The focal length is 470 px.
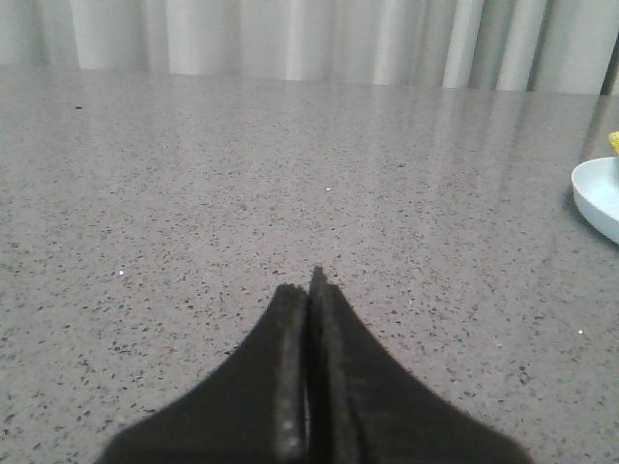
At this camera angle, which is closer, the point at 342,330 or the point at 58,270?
the point at 342,330

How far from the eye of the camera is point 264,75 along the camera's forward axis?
2.389 ft

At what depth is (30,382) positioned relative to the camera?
185mm

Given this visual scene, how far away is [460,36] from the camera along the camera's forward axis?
2.270ft

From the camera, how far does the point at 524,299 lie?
0.248m

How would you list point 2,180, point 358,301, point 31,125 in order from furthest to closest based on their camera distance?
point 31,125, point 2,180, point 358,301

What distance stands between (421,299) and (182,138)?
29.7 cm

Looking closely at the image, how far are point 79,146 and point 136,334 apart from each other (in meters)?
0.268

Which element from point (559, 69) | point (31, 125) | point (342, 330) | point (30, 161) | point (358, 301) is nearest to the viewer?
point (342, 330)

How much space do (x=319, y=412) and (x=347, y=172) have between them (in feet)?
1.035

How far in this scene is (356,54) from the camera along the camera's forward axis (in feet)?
2.354

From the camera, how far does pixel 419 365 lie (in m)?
0.203

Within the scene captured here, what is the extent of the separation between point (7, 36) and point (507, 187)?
0.724m

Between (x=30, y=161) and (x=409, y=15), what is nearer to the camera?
(x=30, y=161)

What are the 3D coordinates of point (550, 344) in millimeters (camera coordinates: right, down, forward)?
(110, 61, 218)

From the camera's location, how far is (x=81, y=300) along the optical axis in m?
0.230

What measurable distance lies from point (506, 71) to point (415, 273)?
571 millimetres

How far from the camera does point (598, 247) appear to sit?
0.300 metres

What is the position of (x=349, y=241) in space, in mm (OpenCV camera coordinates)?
(24, 19, 294)

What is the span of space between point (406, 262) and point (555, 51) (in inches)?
24.34

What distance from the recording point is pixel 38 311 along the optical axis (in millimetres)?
222

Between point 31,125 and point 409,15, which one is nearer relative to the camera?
point 31,125

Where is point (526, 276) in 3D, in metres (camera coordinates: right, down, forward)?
(0.121, 0.037, 0.266)
